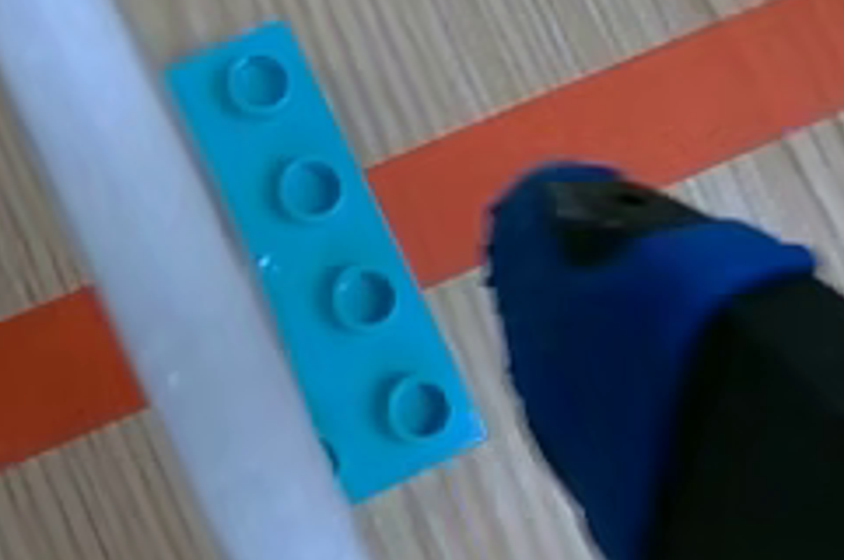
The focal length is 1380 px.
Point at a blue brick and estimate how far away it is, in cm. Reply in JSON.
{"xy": [327, 292], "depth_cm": 19.9}
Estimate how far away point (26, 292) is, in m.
0.208
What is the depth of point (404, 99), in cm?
21.3
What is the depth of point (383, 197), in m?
0.210
